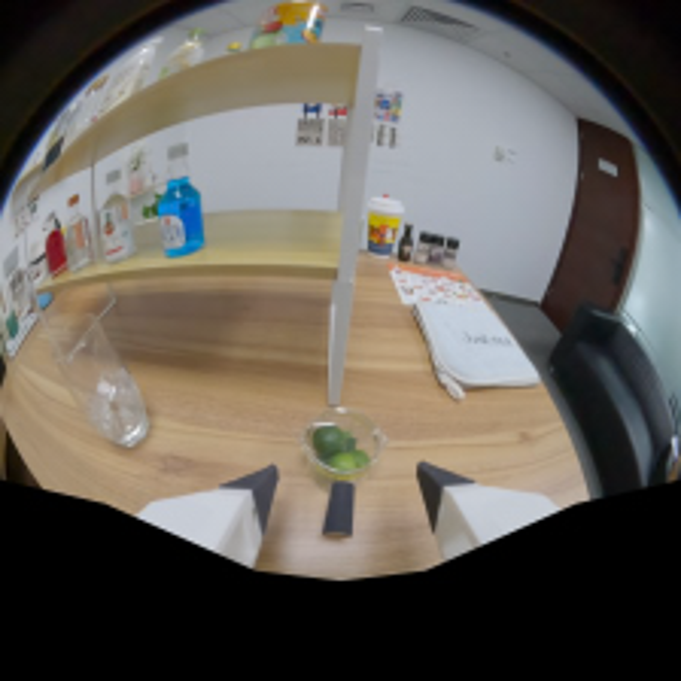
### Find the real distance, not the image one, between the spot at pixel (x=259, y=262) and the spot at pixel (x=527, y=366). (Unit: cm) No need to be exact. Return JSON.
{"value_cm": 40}

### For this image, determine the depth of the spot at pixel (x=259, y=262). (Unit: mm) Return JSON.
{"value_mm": 178}

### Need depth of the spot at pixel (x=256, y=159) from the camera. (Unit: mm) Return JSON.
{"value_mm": 1506}

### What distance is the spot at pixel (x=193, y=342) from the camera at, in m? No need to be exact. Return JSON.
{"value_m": 0.34}

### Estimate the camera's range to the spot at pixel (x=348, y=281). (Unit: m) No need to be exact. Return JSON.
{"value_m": 0.18}

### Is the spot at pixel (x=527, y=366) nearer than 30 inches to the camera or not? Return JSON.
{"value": true}

